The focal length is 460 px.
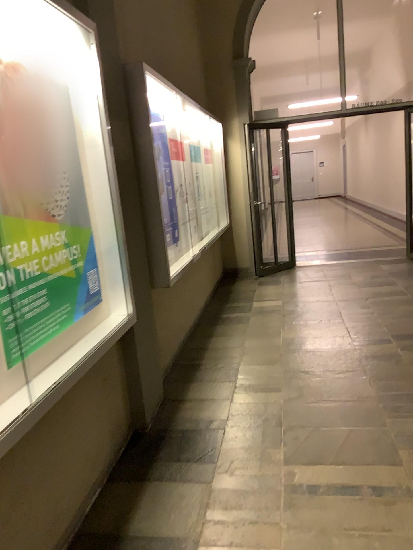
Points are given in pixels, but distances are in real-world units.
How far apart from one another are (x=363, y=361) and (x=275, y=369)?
655 mm

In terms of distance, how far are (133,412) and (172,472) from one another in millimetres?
469

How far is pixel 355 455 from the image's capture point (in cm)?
229

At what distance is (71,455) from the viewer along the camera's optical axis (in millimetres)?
1967

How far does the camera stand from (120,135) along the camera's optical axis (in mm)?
2582

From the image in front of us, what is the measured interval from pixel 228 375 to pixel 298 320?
1319mm

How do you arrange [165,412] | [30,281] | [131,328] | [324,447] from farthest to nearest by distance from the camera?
[165,412], [131,328], [324,447], [30,281]

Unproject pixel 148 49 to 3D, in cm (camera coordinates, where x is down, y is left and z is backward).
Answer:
(-175, 45, -363)

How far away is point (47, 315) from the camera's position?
180 centimetres

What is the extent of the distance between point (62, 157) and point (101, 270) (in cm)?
62

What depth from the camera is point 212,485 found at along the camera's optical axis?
7.17 ft

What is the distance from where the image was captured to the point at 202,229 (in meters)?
4.86

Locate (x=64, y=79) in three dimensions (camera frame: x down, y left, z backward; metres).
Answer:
(-0.85, 0.64, -2.06)

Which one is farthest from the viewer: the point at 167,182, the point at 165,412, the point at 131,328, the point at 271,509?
the point at 167,182

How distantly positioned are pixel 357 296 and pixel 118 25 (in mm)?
3543

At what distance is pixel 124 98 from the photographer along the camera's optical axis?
2705 mm

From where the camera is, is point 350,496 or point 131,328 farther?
point 131,328

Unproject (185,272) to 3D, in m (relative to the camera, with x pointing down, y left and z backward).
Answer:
(0.04, 0.19, -4.14)

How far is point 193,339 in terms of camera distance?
4219 millimetres

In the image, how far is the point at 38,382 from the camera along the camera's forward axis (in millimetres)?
1591

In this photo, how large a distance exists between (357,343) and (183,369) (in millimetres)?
1430

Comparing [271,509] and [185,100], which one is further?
[185,100]

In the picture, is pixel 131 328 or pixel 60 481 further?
pixel 131 328
